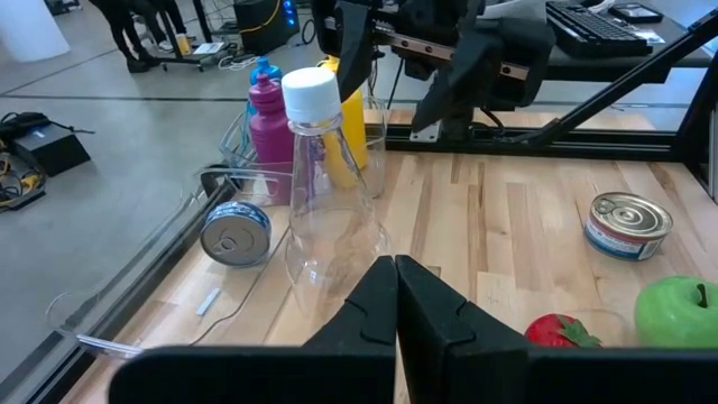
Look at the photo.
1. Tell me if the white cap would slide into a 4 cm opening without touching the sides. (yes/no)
Yes.
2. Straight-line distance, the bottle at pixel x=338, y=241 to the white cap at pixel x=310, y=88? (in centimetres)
Approximately 10.7 cm.
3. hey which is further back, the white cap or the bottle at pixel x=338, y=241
The bottle.
